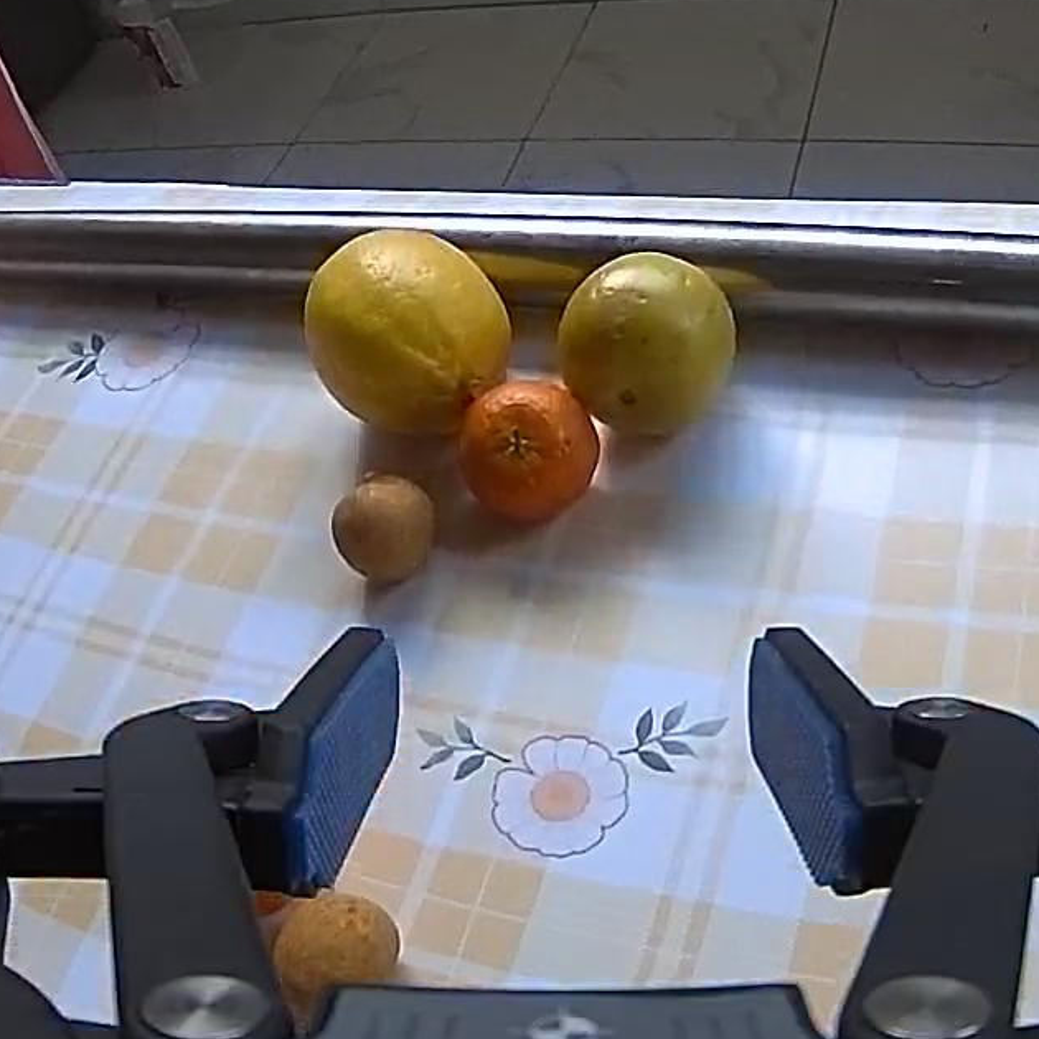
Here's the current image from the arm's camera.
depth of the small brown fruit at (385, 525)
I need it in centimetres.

30.4 cm

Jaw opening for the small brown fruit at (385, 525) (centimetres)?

2.6 cm

